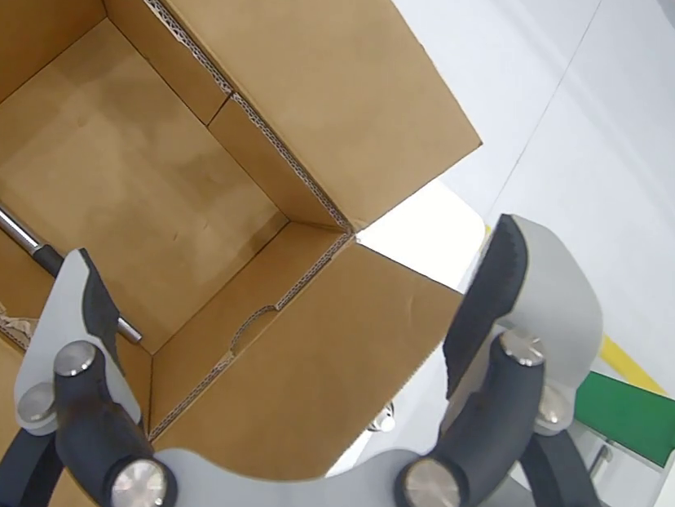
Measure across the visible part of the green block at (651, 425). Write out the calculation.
Real size: about 21.5 cm
Opposite edges: (642, 457), (661, 395)
Size in pixels = sqrt((661 - 642)^2 + (457 - 395)^2) = 65 px
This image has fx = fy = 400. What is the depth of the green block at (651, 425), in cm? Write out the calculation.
Depth = focal length * real size / size in pixels = 400 * 21.5 / 65 = 132.3 cm
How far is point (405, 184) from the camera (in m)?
0.311
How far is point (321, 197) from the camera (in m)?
0.322
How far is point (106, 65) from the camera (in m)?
0.395
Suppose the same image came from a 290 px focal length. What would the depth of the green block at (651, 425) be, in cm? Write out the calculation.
Depth = focal length * real size / size in pixels = 290 * 21.5 / 65 = 95.9 cm
